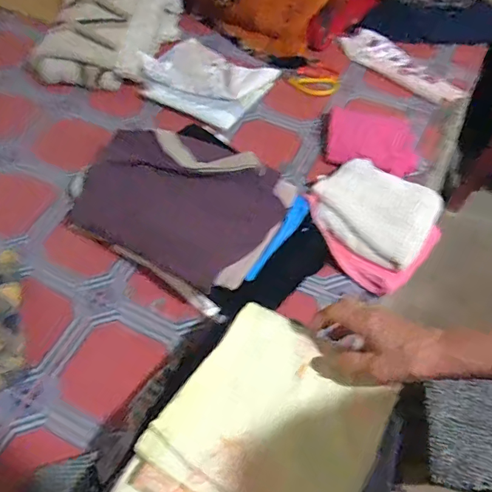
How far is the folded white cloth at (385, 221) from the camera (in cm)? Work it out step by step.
Edge pixels: (314, 184), (426, 239)
Actual size ~ 20.1 cm
Apparent size = sqrt((426 - 314)**2 + (239 - 184)**2) = 125 px
Focal length ~ 440 px
Distance from the camera = focal length * actual size / apparent size = 440 * 20.1 / 125 = 70.8 cm
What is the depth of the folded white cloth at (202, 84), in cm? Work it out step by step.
Edge pixels: (140, 54), (261, 99)
Actual size ~ 27.5 cm
Apparent size = sqrt((261 - 140)**2 + (99 - 54)**2) = 129 px
Distance from the camera = focal length * actual size / apparent size = 440 * 27.5 / 129 = 93.8 cm
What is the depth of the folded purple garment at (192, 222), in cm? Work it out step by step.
Edge pixels: (103, 148), (260, 253)
Actual size ~ 29.5 cm
Apparent size = sqrt((260 - 103)**2 + (253 - 148)**2) = 189 px
Distance from the camera = focal length * actual size / apparent size = 440 * 29.5 / 189 = 68.7 cm
